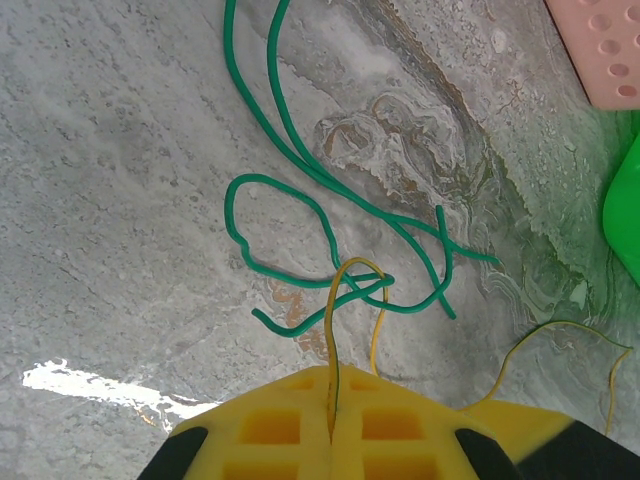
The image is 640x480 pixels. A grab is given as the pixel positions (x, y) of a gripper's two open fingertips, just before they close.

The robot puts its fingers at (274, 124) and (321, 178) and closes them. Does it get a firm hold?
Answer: No

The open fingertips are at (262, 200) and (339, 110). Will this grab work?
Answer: Yes

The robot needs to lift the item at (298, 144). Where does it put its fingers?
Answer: [[270, 174], [319, 122]]

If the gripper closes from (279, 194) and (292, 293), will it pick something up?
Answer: No

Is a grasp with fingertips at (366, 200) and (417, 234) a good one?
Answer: No

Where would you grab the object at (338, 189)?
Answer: [[359, 241], [384, 180]]

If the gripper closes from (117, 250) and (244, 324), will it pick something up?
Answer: No

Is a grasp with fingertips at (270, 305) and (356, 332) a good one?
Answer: Yes

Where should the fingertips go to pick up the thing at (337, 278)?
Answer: [[275, 370], [382, 225]]

